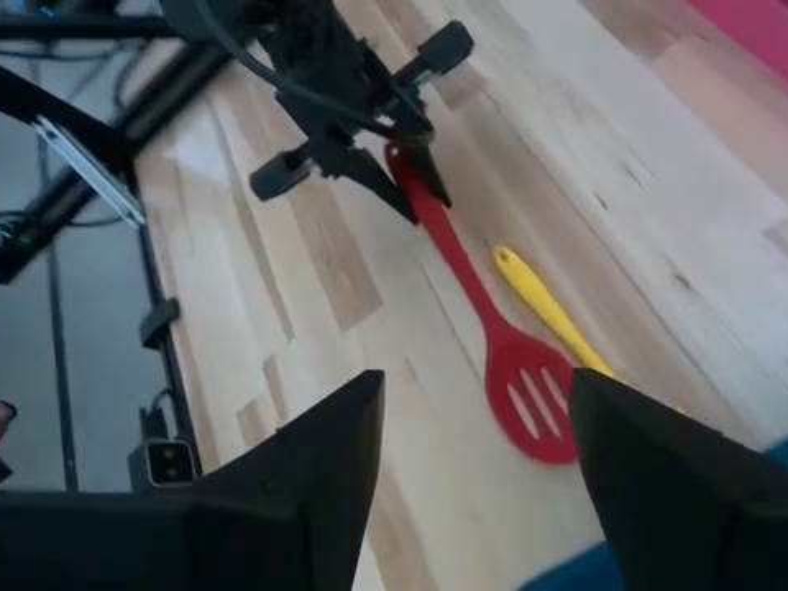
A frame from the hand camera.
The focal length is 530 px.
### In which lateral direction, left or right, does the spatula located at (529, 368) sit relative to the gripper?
right

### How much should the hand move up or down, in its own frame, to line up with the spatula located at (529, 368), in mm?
115 mm down

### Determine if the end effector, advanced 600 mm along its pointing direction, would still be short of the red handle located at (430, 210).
no

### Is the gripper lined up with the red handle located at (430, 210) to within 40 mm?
yes

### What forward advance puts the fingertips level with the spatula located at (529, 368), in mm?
approximately 223 mm

